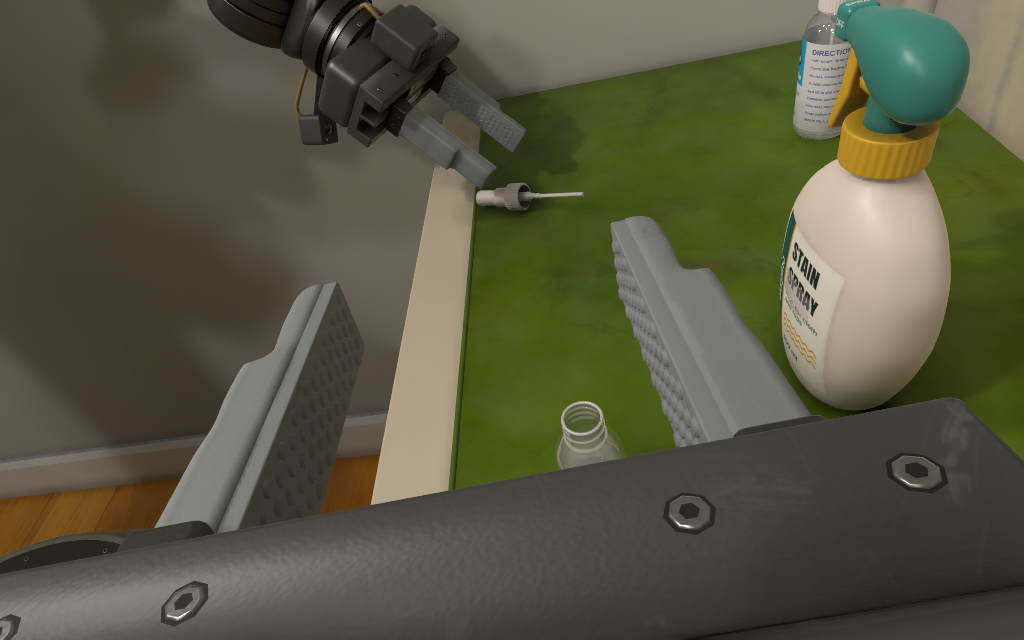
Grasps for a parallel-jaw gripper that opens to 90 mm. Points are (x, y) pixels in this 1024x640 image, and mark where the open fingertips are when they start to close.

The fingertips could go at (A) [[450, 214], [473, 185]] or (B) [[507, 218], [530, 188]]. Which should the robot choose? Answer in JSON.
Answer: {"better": "B", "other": "misses"}

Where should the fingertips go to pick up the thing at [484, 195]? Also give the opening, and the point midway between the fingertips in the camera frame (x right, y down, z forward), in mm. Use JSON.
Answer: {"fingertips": [[473, 197], [560, 217]], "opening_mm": 88, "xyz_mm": [2, -91, 503]}

